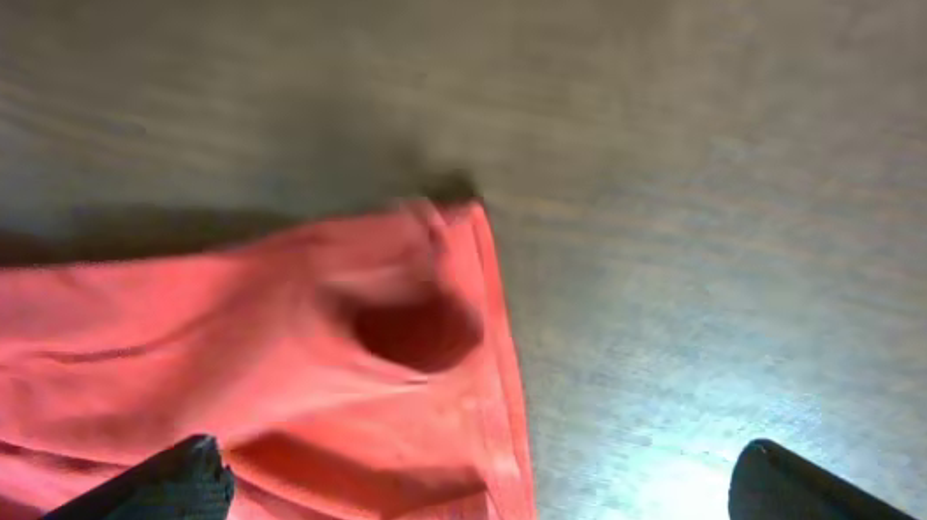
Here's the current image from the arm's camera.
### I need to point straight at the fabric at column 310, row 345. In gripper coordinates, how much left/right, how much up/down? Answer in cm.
Go 5.2cm left and 2.6cm down.

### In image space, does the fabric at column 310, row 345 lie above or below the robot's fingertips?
The fabric at column 310, row 345 appears above the robot's fingertips in the image.

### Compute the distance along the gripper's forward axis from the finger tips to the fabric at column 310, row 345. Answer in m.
Something like 0.076m.

